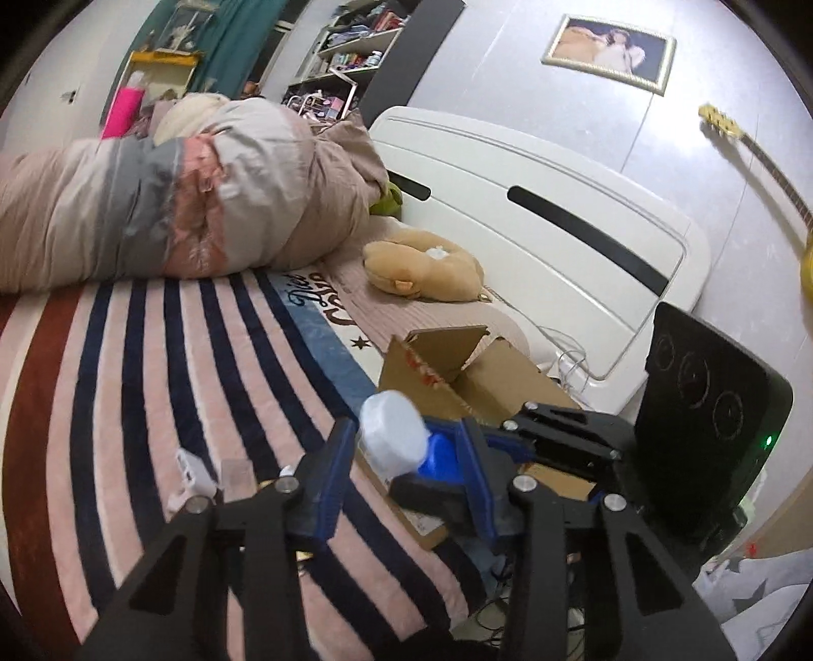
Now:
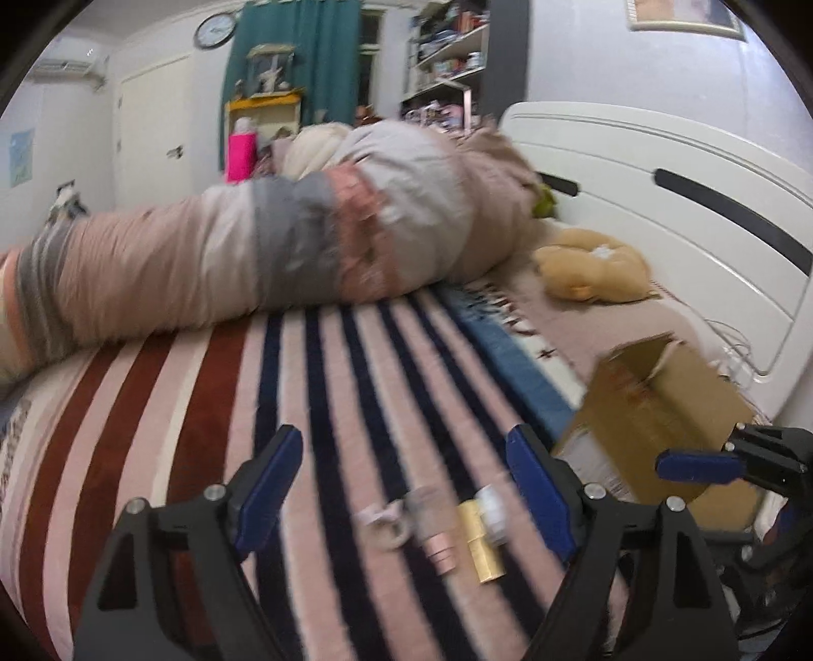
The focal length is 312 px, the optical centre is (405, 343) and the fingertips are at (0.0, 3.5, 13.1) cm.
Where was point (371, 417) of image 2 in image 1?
[180, 392]
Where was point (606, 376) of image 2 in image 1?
[400, 356]
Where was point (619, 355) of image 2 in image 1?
[416, 339]
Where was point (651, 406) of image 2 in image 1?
[450, 387]
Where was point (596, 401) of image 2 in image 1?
[390, 381]
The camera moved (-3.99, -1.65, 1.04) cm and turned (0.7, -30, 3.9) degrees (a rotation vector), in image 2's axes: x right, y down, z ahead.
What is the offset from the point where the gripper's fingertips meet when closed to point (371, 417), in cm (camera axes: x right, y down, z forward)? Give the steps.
Same point in image 1: (180, 392)
Lens distortion: too large to triangulate
Depth ≈ 38.1 cm
Right of the camera ≈ -4.3 cm
Down from the camera ≈ 9.1 cm
Offset = (right, down, depth) - fingertips = (-4.3, 9.1, 38.1) - (0.0, 3.5, 13.1) = (-4.3, 5.6, 25.0) cm
Would closing now pinch that exact spot? no
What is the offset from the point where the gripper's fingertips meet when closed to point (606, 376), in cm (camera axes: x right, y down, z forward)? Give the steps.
Same point in image 1: (400, 356)
Lens distortion: too large to triangulate
Depth ≈ 21.9 cm
Right of the camera ≈ 16.7 cm
Down from the camera ≈ 2.7 cm
Offset = (right, down, depth) - fingertips = (16.7, 2.7, 21.9) - (0.0, 3.5, 13.1) = (16.7, -0.8, 8.8) cm
Would closing now pinch that exact spot? no
